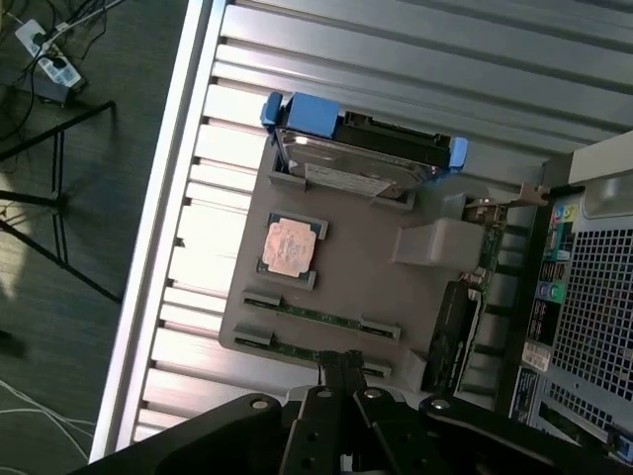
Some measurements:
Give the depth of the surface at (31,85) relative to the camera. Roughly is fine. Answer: 116 centimeters
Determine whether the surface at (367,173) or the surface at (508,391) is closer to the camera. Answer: the surface at (367,173)
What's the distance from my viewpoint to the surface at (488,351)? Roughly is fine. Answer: 37 centimeters
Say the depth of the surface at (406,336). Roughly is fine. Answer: 36 centimeters
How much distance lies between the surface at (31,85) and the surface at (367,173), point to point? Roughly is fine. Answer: 134 centimeters
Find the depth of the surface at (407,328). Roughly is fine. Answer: 36 centimeters
